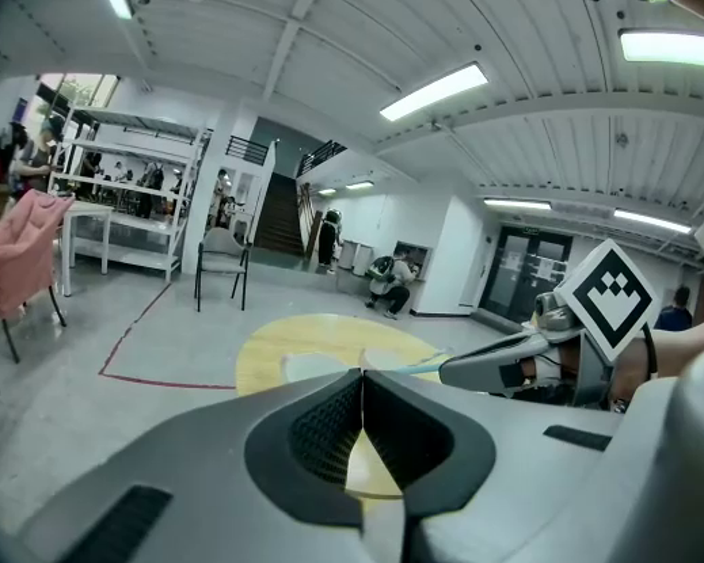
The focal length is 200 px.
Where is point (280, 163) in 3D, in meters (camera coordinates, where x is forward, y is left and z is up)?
(6.813, 2.729, 4.416)

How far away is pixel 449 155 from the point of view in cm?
294.1

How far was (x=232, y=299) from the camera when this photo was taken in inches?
89.22

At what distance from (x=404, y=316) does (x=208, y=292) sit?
3.108 metres

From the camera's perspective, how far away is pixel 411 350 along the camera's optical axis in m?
0.626

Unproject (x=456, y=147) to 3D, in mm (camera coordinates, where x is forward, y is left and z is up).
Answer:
(2525, -1567, 2030)

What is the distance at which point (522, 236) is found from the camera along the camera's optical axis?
167.69 inches

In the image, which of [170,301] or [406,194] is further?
[406,194]

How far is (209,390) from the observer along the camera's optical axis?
39.18 inches

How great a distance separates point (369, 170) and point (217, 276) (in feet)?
13.381

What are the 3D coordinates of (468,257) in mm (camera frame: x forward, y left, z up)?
(4206, -2635, 544)

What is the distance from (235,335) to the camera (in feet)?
5.313

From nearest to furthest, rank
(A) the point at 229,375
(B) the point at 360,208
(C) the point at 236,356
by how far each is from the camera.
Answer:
1. (A) the point at 229,375
2. (C) the point at 236,356
3. (B) the point at 360,208

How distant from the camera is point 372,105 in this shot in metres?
2.283

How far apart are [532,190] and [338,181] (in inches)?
180.87

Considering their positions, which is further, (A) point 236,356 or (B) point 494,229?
(B) point 494,229

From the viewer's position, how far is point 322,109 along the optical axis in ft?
8.653

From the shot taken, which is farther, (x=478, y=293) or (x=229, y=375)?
(x=478, y=293)

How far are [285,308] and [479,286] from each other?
4.833 m

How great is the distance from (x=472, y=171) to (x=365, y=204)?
2.901 m

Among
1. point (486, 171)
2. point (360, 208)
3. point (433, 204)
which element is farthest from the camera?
point (360, 208)

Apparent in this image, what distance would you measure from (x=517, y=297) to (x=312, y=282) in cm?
496.1

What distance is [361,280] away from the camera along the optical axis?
13.682ft
